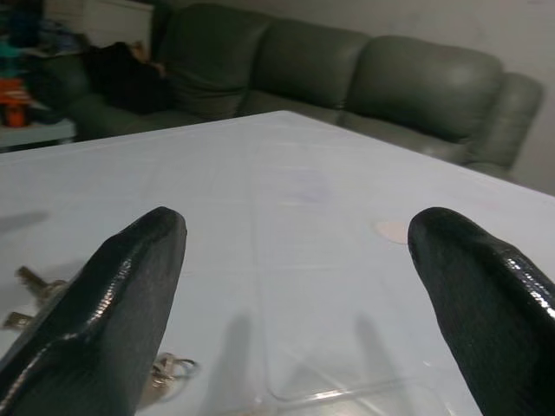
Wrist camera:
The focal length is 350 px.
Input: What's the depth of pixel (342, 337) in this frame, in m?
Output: Roughly 0.238 meters.
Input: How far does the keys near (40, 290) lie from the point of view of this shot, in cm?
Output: Approximately 21.7 centimeters.
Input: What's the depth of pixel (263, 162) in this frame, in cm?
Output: Maybe 49.6 centimeters.
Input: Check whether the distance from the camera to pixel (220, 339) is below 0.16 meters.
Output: no
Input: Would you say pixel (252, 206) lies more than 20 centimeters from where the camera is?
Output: yes
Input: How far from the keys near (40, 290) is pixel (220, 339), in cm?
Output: approx 11.6 centimeters
